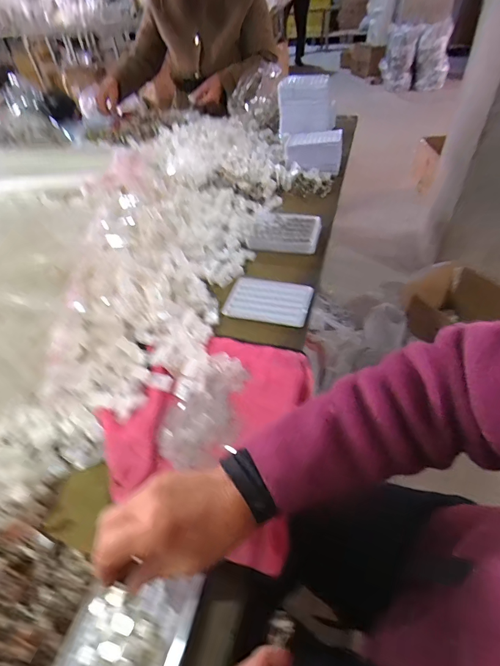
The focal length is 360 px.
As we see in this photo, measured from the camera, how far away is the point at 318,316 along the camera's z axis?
1.34 m

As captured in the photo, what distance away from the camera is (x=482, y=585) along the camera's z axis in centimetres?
28.5

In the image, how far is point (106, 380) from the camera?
467mm

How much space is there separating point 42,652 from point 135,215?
582mm

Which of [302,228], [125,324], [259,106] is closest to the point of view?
[125,324]

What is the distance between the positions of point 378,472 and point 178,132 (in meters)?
1.02

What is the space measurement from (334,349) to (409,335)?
24.6 centimetres

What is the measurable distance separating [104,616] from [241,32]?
158.0 centimetres

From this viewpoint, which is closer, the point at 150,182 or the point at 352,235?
the point at 150,182

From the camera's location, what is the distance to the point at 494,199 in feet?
5.16

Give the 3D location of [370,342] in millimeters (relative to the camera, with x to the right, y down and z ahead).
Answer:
(406, 32, 1209)

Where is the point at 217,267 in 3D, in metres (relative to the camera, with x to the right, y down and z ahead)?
(-0.059, -0.121, 0.661)

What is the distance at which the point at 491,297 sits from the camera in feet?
3.40

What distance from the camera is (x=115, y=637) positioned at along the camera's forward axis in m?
0.30

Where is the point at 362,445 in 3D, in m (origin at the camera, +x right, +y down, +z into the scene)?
(0.096, 0.096, 0.309)

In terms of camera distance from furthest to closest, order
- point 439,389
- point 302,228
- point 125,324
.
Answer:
1. point 302,228
2. point 125,324
3. point 439,389

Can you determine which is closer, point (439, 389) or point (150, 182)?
point (439, 389)

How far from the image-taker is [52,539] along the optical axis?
14.92 inches

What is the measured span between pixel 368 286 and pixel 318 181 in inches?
36.44

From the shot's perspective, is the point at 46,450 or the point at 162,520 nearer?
the point at 162,520

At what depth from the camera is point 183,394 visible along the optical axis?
0.47 m

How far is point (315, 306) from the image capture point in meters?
1.36

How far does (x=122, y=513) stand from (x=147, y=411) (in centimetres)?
17.3
